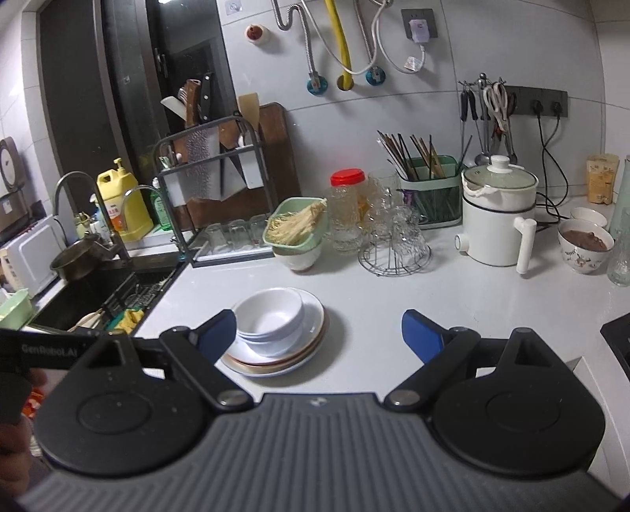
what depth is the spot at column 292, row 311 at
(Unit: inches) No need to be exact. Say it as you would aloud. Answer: Nineteen inches.
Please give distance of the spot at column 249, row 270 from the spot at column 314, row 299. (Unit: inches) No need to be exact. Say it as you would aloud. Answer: Eleven inches.
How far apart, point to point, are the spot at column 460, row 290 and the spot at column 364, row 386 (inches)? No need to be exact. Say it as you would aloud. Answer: Eleven inches.
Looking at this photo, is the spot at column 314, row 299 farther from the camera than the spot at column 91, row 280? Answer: No.
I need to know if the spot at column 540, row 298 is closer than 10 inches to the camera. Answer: No.
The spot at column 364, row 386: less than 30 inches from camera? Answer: Yes.
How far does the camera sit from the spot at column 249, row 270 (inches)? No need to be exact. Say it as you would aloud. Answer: Twenty-nine inches.
